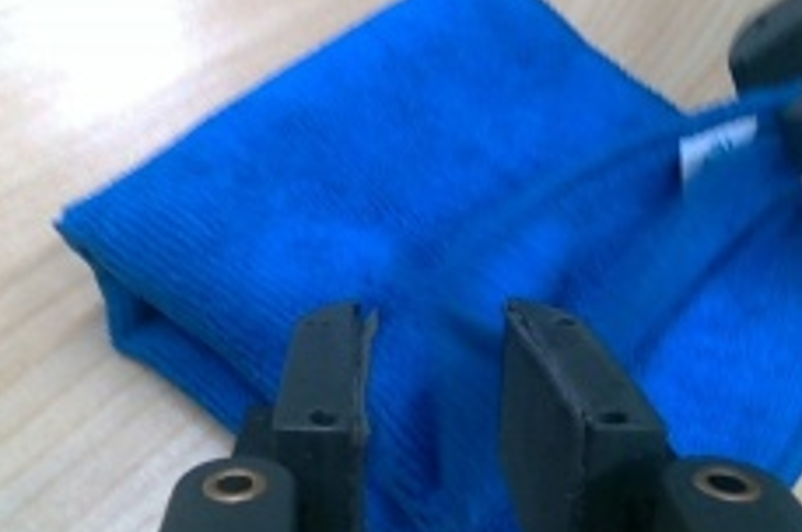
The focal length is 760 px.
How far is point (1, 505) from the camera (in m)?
0.14
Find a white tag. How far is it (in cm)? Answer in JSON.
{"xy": [723, 138], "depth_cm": 17.1}
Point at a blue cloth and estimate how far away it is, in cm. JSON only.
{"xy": [439, 176], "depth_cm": 17.7}
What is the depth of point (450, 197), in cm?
17.4
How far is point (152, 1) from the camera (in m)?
0.24
